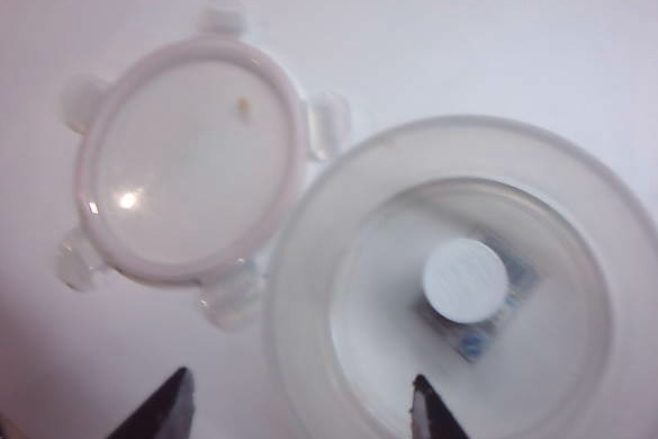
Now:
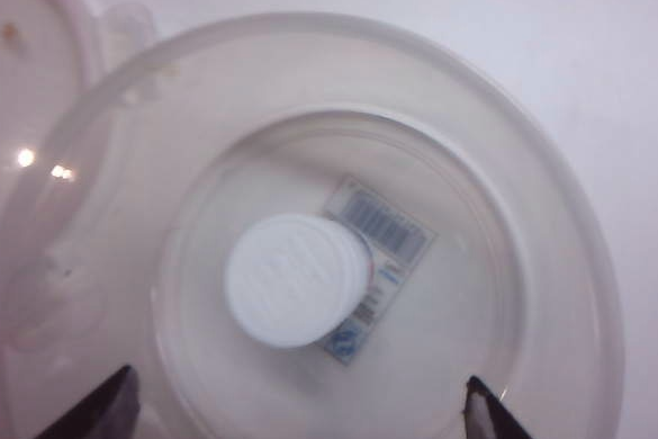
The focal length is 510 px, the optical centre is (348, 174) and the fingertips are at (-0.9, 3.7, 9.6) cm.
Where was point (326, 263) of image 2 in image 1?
[491, 273]
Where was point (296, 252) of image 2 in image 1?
[470, 263]
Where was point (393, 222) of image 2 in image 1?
[513, 261]
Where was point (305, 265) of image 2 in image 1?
[476, 272]
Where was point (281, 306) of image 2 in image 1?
[459, 297]
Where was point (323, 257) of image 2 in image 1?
[490, 266]
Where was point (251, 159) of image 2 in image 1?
[406, 206]
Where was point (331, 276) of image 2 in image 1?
[493, 282]
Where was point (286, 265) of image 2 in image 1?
[463, 271]
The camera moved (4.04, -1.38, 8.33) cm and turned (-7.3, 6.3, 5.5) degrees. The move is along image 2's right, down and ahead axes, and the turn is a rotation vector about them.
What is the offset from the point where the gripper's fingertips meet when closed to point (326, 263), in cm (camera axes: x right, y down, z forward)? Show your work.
In image 1: (491, 273)
Lens distortion: small
Corrected for the turn = (491, 273) rotated by (7.3, -6.3, -5.5) degrees = (436, 194)
Shift in x = 436 - 326 = 110 px
Pixels from centre = 436 - 348 = 88 px
Depth = (focal length * move right - pixels from centre * move ahead) / shift = (510 * 4.04 - 88 * 8.33) / 110 = (2060.4 - 733.04) / 110 = 1327.36 / 110 = 12.1 cm
Right of the camera = (x - centre x) * depth / focal length = (326 - 348) * 12.1 / 510 = -0.5 cm
Down from the camera = (y - centre y) * depth / focal length = (263 - 174) * 12.1 / 510 = 2.1 cm
From the fingertips = (right, down, depth) - fingertips = (-0.5, 2.1, 12.1) - (-0.9, 3.7, 9.6) = (0.4, -1.6, 2.5) cm
Is that point where the fingertips would close? no
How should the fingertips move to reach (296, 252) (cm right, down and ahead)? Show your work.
In image 1: (470, 263)
Lens distortion: small
Corrected for the turn = (470, 263) rotated by (7.3, -6.3, -5.5) degrees = (415, 187)
Shift in x = 415 - 296 = 119 px
Pixels from centre = 415 - 348 = 67 px
Depth = (focal length * move right - pixels from centre * move ahead) / shift = (510 * 4.04 - 67 * 8.33) / 119 = (2060.4 - 558.11) / 119 = 1502.29 / 119 = 12.6 cm
Right of the camera = (x - centre x) * depth / focal length = (296 - 348) * 12.6 / 510 = -1.3 cm
Down from the camera = (y - centre y) * depth / focal length = (252 - 174) * 12.6 / 510 = 1.9 cm
From the fingertips = (right, down, depth) - fingertips = (-1.3, 1.9, 12.6) - (-0.9, 3.7, 9.6) = (-0.4, -1.8, 3.0) cm
Is that point where the fingertips would close? no
